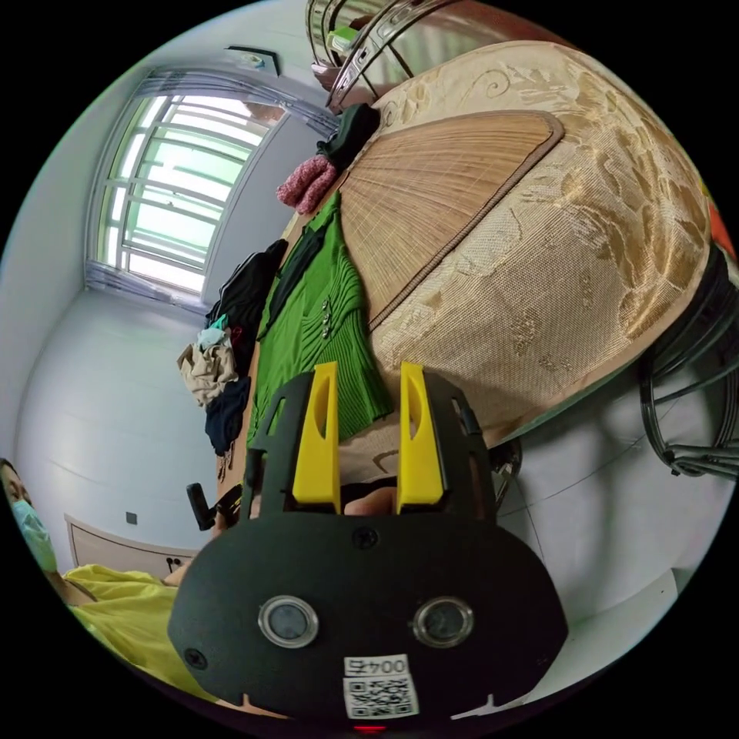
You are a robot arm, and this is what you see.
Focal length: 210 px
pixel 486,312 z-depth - 12.6 cm
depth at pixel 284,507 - 5.5 cm
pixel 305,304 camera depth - 38.3 cm
